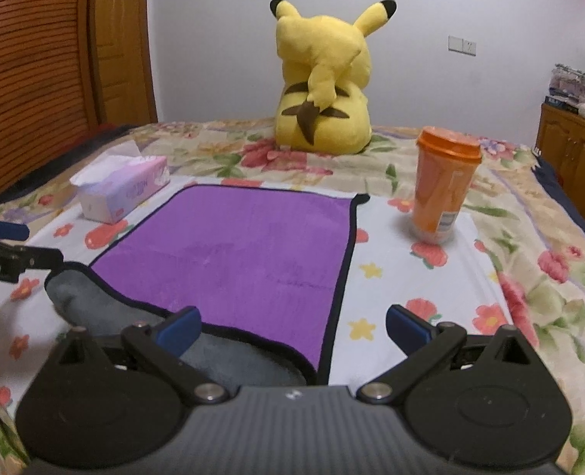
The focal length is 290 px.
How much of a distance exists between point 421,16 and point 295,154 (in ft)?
4.302

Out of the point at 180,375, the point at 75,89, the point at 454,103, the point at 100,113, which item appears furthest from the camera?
the point at 454,103

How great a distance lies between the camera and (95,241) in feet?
1.118

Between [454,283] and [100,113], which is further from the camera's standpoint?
[100,113]

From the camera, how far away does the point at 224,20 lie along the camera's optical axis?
1322 mm

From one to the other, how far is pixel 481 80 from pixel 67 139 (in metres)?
1.966

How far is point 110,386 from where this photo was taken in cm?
4.9

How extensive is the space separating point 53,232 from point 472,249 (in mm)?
655

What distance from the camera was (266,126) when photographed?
854 mm

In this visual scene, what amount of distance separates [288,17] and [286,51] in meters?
0.094

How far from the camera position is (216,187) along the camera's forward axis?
0.460 meters

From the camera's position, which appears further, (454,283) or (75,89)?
(75,89)

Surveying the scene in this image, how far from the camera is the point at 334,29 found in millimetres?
497

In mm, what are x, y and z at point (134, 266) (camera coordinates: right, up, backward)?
(-183, -33, -292)

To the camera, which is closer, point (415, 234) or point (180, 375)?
point (180, 375)

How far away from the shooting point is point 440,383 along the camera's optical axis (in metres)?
0.053

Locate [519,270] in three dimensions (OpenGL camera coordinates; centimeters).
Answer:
(31.4, -4.5, -29.8)

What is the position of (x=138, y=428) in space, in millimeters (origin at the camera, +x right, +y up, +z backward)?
(-29, -36, -39)

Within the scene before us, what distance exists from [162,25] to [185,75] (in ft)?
1.454

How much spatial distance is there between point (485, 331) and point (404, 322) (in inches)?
7.00

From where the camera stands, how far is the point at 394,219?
1.242 feet

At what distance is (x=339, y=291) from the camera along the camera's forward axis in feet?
0.865

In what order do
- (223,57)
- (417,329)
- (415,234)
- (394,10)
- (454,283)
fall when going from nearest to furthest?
(417,329)
(454,283)
(415,234)
(394,10)
(223,57)
